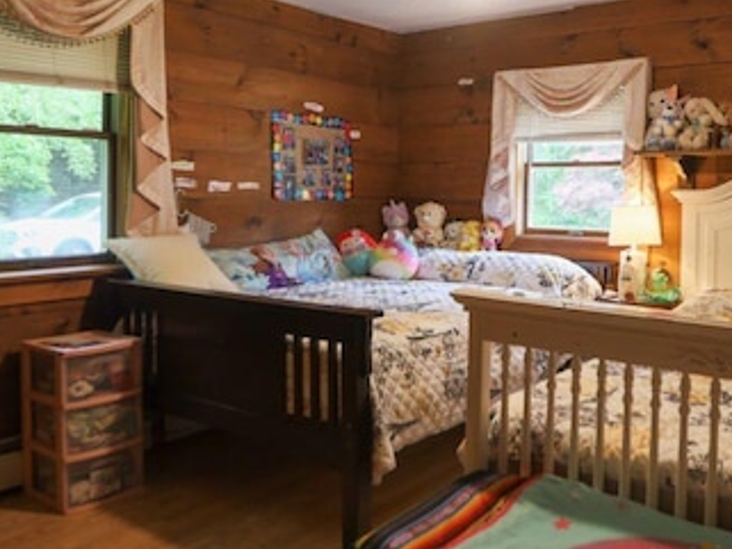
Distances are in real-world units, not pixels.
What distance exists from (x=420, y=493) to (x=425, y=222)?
1.97 m

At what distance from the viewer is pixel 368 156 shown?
467cm

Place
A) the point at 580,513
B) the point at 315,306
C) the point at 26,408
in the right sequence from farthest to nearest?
the point at 26,408, the point at 315,306, the point at 580,513

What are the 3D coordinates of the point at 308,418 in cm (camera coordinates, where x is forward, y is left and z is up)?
(258, 18, -49)

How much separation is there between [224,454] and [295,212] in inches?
57.0

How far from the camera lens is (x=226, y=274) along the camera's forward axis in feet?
11.9

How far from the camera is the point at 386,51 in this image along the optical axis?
184 inches

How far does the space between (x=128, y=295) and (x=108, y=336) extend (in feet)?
0.65

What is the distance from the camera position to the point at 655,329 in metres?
1.55

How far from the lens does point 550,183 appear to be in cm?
420

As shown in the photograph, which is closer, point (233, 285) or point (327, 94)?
point (233, 285)

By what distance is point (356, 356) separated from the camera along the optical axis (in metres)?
2.38

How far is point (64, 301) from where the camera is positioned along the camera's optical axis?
132 inches

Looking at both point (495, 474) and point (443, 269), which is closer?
point (495, 474)

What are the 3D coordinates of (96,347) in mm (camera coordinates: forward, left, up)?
(2977, 1023, -268)

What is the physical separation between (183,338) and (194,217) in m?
0.93

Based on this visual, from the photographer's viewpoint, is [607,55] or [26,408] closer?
[26,408]

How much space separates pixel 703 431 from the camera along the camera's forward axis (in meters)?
1.78

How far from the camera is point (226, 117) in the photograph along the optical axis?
385cm

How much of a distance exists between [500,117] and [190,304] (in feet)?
7.34

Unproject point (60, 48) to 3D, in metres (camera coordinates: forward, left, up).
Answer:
(3.20, 1.30, 0.99)

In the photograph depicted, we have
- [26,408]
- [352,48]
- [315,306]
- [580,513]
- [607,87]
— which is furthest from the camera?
[352,48]

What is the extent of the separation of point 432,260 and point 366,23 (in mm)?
1622
